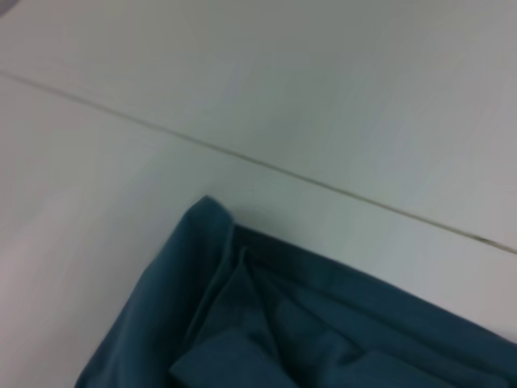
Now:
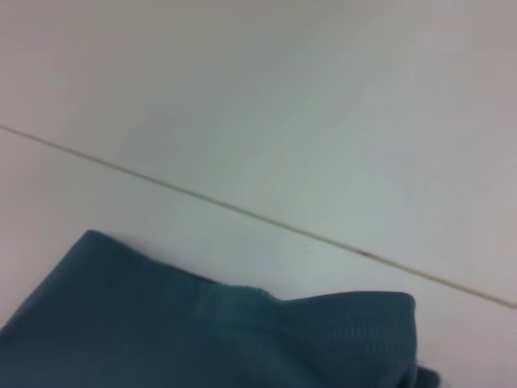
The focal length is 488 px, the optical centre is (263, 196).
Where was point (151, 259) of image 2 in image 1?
[280, 240]
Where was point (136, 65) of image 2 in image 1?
[267, 60]
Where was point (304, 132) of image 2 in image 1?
[426, 118]
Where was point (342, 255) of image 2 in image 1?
[459, 243]
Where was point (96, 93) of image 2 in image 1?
[233, 90]
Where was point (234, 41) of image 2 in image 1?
[358, 29]
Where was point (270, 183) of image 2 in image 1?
[389, 171]
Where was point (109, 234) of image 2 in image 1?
[245, 217]
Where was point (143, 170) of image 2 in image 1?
[273, 161]
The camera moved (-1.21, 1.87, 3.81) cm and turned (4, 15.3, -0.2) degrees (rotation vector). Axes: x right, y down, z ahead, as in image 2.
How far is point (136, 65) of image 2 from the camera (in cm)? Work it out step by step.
Match in image 1: (267, 60)
Lens distortion: small
Corrected for the turn = (267, 60) rotated by (-4, -15.3, 0.2) degrees = (135, 92)
Parallax in y = 92 - 65 = 27 px
Pixels from centre = 92 - 196 = -104 px
Depth = (focal length × move down - pixels from centre × move ahead) / parallax = (488 × 1.87 - (-104) × 3.81) / 27 = (912.56 - (-396.24)) / 27 = 1308.8 / 27 = 48.5 cm
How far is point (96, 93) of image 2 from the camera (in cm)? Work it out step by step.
Match in image 1: (233, 90)
Lens distortion: small
Corrected for the turn = (233, 90) rotated by (-4, -15.3, 0.2) degrees = (98, 120)
Parallax in y = 120 - 93 = 27 px
Pixels from centre = 120 - 196 = -76 px
Depth = (focal length × move down - pixels from centre × move ahead) / parallax = (488 × 1.87 - (-76) × 3.81) / 27 = (912.56 - (-289.56)) / 27 = 1202.12 / 27 = 44.5 cm
